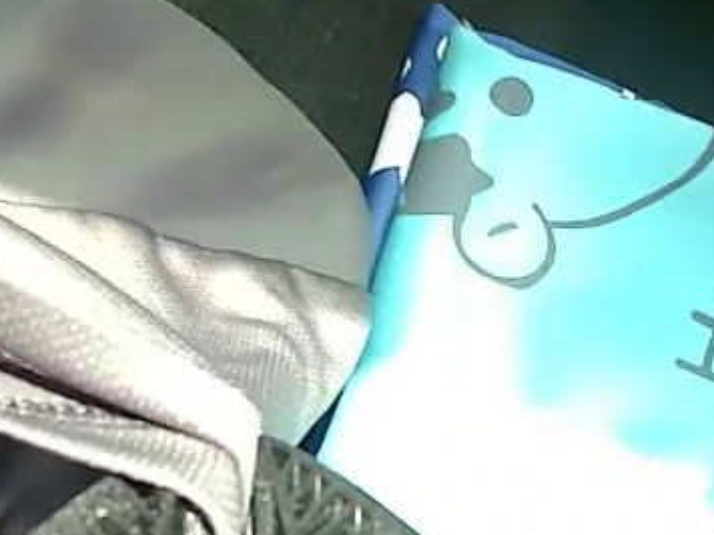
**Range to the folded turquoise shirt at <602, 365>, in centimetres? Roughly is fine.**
I'd estimate 25 centimetres.

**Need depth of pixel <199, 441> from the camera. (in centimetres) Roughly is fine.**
Depth: 13 centimetres.

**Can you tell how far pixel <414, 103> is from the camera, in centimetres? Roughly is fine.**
It's roughly 26 centimetres from the lens.

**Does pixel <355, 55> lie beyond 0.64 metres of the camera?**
no

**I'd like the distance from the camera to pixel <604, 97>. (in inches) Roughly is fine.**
Roughly 10 inches.

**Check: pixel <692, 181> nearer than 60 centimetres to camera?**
yes

